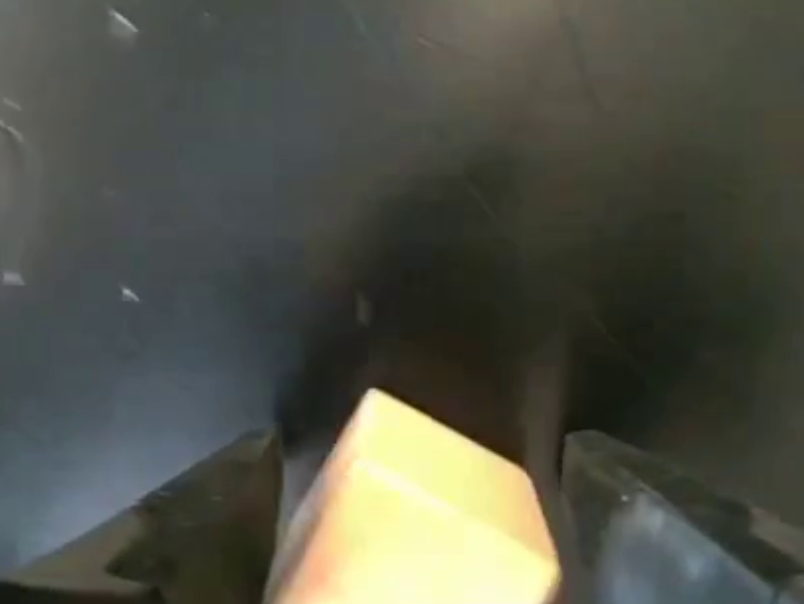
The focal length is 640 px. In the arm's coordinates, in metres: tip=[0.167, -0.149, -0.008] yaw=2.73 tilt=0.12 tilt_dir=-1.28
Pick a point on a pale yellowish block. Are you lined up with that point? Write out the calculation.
Pale yellowish block: pixel (408, 567)
Spot straight below the gripper: (431, 458)
Error right in the image ≈ -0.003 m
Error up in the image ≈ -0.001 m
Image right, in the arm's axes = (cos(yaw), sin(yaw)) = (cos(2.73), sin(2.73)) = (-0.916, 0.400)
Image up, in the arm's axes = (-sin(yaw), cos(yaw)) = (-0.400, -0.916)
Move = error right · image right + error up · image up = -0.003 · (-0.916, 0.400) + (-0.001) · (-0.400, -0.916) = (0.003, 0.000) m
Goal = tip + move = (0.167, -0.149) + (0.003, 0.000) = (0.170, -0.149) m
Length of the move = √(0.003² + 0.000²) = 0.003 m
Lined up (within 0.02 m)? 0.003 < 0.02, so yes
